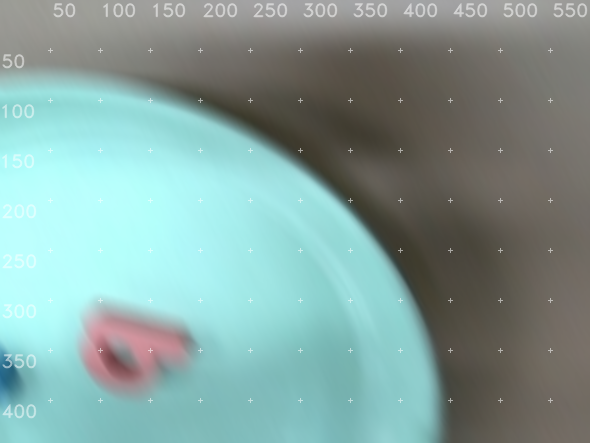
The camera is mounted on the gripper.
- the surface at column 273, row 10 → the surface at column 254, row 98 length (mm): 23
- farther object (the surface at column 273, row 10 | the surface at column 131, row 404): surface at column 131, row 404
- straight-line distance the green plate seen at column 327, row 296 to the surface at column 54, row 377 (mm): 99
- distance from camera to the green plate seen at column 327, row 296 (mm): 196
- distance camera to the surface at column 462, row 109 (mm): 180
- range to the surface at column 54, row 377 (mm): 219
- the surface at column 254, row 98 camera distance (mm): 186
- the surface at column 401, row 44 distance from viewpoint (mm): 176
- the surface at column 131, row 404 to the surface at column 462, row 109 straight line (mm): 143
